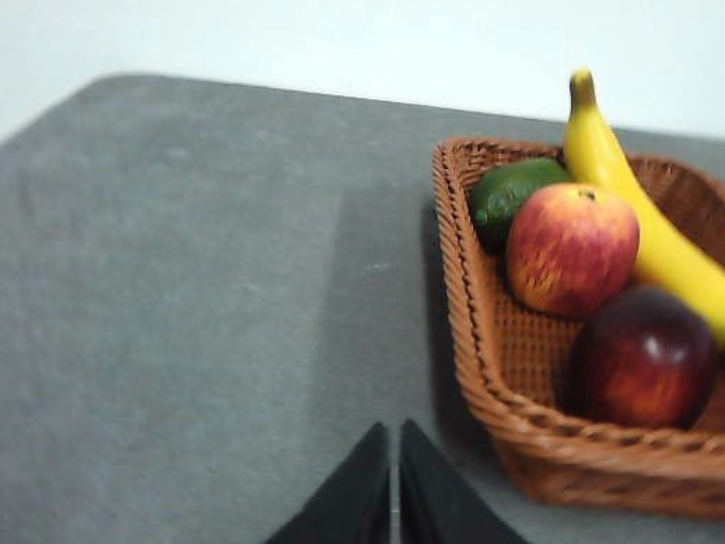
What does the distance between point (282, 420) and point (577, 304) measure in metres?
0.17

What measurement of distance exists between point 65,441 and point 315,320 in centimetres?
13.4

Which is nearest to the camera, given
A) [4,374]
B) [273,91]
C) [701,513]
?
[701,513]

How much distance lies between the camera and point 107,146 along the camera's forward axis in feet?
1.71

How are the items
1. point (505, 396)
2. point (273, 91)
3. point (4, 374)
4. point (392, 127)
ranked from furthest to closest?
point (273, 91), point (392, 127), point (4, 374), point (505, 396)

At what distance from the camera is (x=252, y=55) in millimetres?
690

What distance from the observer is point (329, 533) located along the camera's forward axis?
0.08 m

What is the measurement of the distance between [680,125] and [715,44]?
0.09 metres

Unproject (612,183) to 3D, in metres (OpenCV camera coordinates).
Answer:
(0.157, -0.055, 0.394)

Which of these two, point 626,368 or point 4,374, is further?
point 4,374

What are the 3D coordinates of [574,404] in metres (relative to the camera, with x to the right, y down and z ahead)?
(0.095, 0.060, 0.279)

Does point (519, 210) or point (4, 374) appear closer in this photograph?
point (4, 374)

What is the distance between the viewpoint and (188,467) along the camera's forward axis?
0.846 feet

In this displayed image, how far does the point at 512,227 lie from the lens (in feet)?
1.15

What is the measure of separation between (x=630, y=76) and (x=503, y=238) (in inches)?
16.28

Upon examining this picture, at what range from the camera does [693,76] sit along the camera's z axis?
687mm

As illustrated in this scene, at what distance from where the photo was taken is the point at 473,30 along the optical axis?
670 mm

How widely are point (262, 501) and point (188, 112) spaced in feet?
1.50

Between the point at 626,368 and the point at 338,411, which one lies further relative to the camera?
the point at 338,411

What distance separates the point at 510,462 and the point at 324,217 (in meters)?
0.25

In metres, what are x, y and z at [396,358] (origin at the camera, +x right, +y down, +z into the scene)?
(0.018, 0.045, 0.328)

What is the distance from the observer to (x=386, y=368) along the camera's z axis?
0.32 metres

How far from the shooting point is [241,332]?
1.099 ft
